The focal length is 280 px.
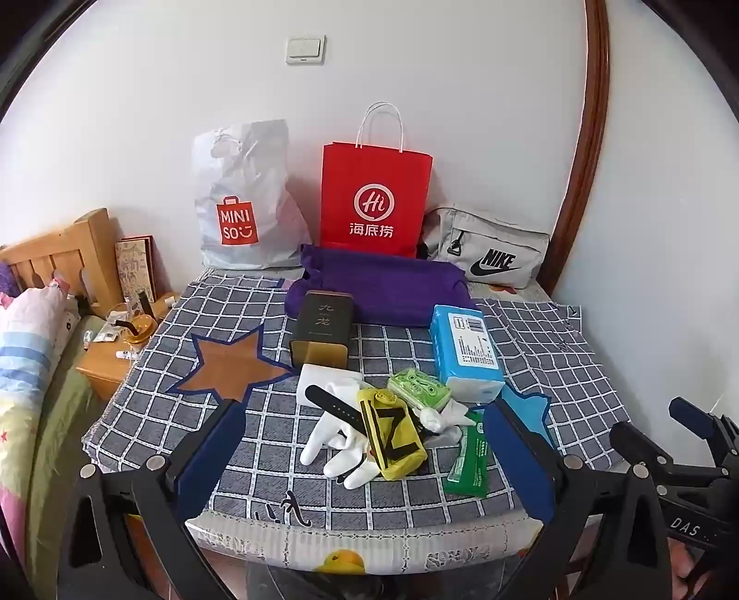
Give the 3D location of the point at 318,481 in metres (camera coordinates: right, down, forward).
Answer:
(-0.051, 0.178, 0.276)

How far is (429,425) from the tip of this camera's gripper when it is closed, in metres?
0.207

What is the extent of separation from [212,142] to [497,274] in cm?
69.9

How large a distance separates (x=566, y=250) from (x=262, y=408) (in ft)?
3.047

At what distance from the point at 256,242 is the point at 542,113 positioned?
82.3cm

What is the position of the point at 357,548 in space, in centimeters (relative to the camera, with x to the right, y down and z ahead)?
(-0.8, 23.3, 22.2)

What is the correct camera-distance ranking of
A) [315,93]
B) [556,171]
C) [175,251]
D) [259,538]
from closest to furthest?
[259,538], [315,93], [556,171], [175,251]

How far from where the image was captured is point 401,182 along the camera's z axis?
0.541 meters

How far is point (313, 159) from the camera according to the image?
1.982 feet

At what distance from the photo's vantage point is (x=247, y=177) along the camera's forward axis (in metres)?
0.440

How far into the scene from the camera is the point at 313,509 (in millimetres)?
248

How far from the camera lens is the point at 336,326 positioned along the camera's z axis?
39.2cm

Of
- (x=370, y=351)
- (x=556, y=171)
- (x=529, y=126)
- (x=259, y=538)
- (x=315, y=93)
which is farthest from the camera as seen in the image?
(x=556, y=171)

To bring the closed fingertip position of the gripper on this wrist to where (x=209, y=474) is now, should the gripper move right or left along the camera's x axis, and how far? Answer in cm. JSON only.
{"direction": "left", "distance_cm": 4.8}

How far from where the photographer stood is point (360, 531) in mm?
237

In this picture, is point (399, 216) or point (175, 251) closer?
point (399, 216)

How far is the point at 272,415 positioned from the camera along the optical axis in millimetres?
333

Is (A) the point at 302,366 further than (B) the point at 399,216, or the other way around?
(B) the point at 399,216

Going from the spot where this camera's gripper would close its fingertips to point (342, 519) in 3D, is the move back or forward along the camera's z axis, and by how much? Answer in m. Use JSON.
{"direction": "forward", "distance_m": 0.112}

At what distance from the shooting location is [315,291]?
45.3 cm

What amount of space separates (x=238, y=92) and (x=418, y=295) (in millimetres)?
663

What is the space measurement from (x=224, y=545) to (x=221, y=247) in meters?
0.541

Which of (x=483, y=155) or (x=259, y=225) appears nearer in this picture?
(x=259, y=225)

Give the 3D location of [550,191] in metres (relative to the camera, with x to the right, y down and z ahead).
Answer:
(0.559, -0.392, 0.659)

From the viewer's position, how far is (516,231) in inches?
24.27

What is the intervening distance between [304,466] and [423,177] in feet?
1.850

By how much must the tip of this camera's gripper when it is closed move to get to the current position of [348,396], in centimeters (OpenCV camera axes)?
(-2.0, 5.3, 19.2)
